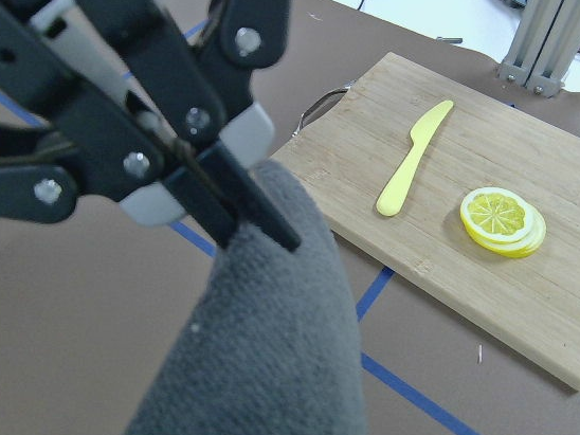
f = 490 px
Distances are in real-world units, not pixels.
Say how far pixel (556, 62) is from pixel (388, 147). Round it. Pixel (556, 62) and pixel (388, 147) sit about 20 cm from each other.
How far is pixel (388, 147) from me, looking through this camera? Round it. From the lens, pixel (388, 147) is about 49 cm away.
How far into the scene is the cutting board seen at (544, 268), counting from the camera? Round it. The cutting board seen at (544, 268) sits 41 cm from the camera.
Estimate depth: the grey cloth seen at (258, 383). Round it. The z-distance from the camera to the grey cloth seen at (258, 383) is 11 cm.
